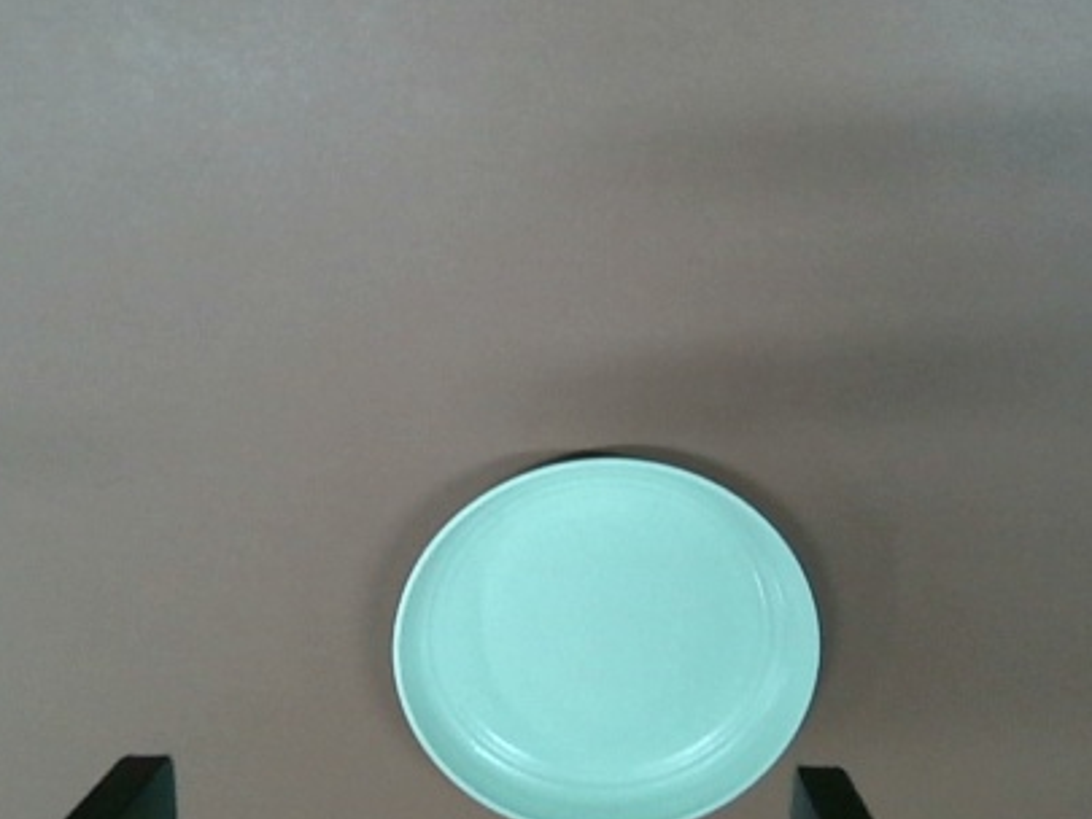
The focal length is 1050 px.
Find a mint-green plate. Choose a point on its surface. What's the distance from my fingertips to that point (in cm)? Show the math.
Where the fingertips would meet: at (484, 815), depth: about 16.4 cm
Mint-green plate: at (605, 645), depth: about 51.7 cm
Ahead = object depth - fingertip depth = 51.7 - 16.4 = 35.3 cm
Right of the fingertips: about 3.7 cm
Down from the fingertips: about 4.9 cm
Distance = sqrt(ahead^2 + right^2 + down^2) = sqrt(35.3^2 + 3.7^2 + 4.9^2) = 35.8 cm
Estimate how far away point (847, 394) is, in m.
0.481
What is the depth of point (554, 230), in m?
0.461
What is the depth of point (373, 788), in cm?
54.3
